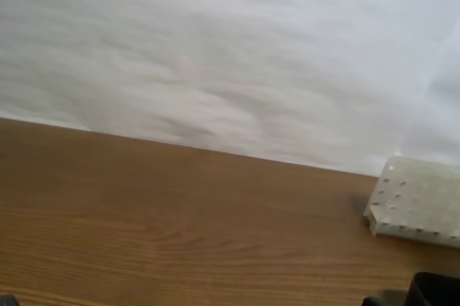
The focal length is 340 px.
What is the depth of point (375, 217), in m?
0.45
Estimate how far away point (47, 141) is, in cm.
59.0
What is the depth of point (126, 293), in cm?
32.2
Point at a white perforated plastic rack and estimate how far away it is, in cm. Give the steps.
Pixel: (440, 204)
Endpoints: (444, 244), (458, 168)
Size in the image = √((458 − 444)² + (244 − 168)²) = 77 px
Physical size ≈ 10.1 cm
Depth = focal length × physical size ÷ size in the image = 340 × 10.1 ÷ 77 = 44.6 cm
